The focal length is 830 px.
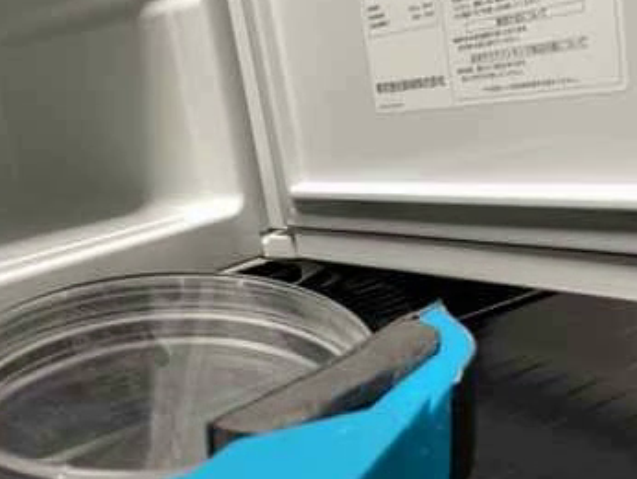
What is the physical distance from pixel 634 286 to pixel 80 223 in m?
0.412

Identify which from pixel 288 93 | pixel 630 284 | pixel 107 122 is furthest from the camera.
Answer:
pixel 107 122

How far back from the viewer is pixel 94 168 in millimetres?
644

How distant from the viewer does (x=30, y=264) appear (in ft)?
1.477

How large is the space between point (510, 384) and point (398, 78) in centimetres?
15.3

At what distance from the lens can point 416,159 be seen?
1.305ft

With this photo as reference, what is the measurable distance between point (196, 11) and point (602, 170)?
0.306 m

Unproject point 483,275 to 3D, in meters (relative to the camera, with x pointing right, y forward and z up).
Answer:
(0.076, 0.378, -0.017)

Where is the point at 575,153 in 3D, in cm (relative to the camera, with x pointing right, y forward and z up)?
(9.9, 31.2, 3.3)

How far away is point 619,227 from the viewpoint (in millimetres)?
302

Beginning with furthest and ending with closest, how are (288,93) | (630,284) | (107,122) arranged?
1. (107,122)
2. (288,93)
3. (630,284)

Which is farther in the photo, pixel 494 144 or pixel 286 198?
pixel 286 198

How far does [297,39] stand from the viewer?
1.529ft

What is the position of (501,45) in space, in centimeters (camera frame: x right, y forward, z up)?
(7.4, 33.1, 7.9)

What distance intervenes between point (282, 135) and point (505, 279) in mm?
185

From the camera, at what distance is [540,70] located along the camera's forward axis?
317 millimetres

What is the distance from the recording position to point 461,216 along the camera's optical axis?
0.378 meters

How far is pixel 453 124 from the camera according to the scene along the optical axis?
14.51 inches

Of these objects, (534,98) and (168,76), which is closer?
(534,98)

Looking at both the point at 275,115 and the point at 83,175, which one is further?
the point at 83,175

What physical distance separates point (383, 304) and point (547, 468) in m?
0.257

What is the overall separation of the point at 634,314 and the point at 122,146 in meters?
0.378

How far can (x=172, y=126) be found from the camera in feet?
1.862
